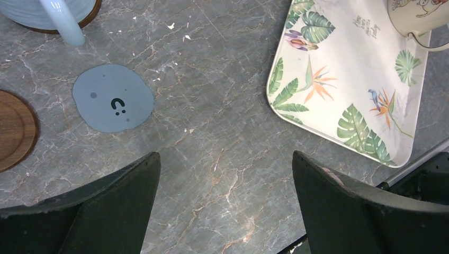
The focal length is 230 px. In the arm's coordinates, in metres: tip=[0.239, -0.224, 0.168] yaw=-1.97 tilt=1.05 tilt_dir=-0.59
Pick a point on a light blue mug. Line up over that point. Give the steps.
Light blue mug: pixel (28, 14)
Spot straight below the gripper: (188, 158)
Offset right in the picture ≈ -0.165 m
Offset up in the picture ≈ 0.139 m
Picture right, in the arm's axes = (cos(yaw), sin(yaw)) = (cos(-1.97), sin(-1.97)) = (-0.389, -0.921)
Picture up, in the arm's axes = (-sin(yaw), cos(yaw)) = (0.921, -0.389)
Move = offset right * picture right + offset up * picture up = -0.165 * (-0.389, -0.921) + 0.139 * (0.921, -0.389) = (0.192, 0.098) m
New position = tip + move = (0.239, -0.224) + (0.192, 0.098) = (0.431, -0.126) m
Length of the move = sqrt(0.192^2 + 0.098^2) = 0.216 m
Lined up to begin with (within 0.02 m)? 0.216 >= 0.02, so no
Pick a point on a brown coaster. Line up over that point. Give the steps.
Brown coaster: pixel (19, 125)
Spot straight below the gripper: (188, 158)
Offset right in the picture ≈ -0.179 m
Offset up in the picture ≈ 0.034 m
Picture right, in the arm's axes = (cos(yaw), sin(yaw)) = (cos(-1.97), sin(-1.97)) = (-0.389, -0.921)
Picture up, in the arm's axes = (-sin(yaw), cos(yaw)) = (0.921, -0.389)
Move = offset right * picture right + offset up * picture up = -0.179 * (-0.389, -0.921) + 0.034 * (0.921, -0.389) = (0.101, 0.152) m
New position = tip + move = (0.239, -0.224) + (0.101, 0.152) = (0.340, -0.072) m
Length of the move = sqrt(0.101^2 + 0.152^2) = 0.182 m
Lined up to begin with (within 0.02 m)? 0.182 >= 0.02, so no
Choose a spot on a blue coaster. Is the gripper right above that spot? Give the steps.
Blue coaster: pixel (113, 94)
Spot straight below the gripper: (188, 158)
Offset right in the picture ≈ -0.092 m
Offset up in the picture ≈ 0.075 m
Picture right, in the arm's axes = (cos(yaw), sin(yaw)) = (cos(-1.97), sin(-1.97)) = (-0.389, -0.921)
Picture up, in the arm's axes = (-sin(yaw), cos(yaw)) = (0.921, -0.389)
Move = offset right * picture right + offset up * picture up = -0.092 * (-0.389, -0.921) + 0.075 * (0.921, -0.389) = (0.105, 0.056) m
New position = tip + move = (0.239, -0.224) + (0.105, 0.056) = (0.344, -0.168) m
Length of the move = sqrt(0.105^2 + 0.056^2) = 0.119 m
Lined up (within 0.02 m)? 0.119 >= 0.02, so no
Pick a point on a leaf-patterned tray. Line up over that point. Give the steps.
Leaf-patterned tray: pixel (347, 76)
Spot straight below the gripper: (188, 158)
Offset right in the picture ≈ 0.266 m
Offset up in the picture ≈ 0.135 m
Picture right, in the arm's axes = (cos(yaw), sin(yaw)) = (cos(-1.97), sin(-1.97)) = (-0.389, -0.921)
Picture up, in the arm's axes = (-sin(yaw), cos(yaw)) = (0.921, -0.389)
Move = offset right * picture right + offset up * picture up = 0.266 * (-0.389, -0.921) + 0.135 * (0.921, -0.389) = (0.021, -0.298) m
New position = tip + move = (0.239, -0.224) + (0.021, -0.298) = (0.260, -0.522) m
Length of the move = sqrt(0.021^2 + (-0.298)^2) = 0.299 m
Lined up to begin with (within 0.02 m)? 0.299 >= 0.02, so no
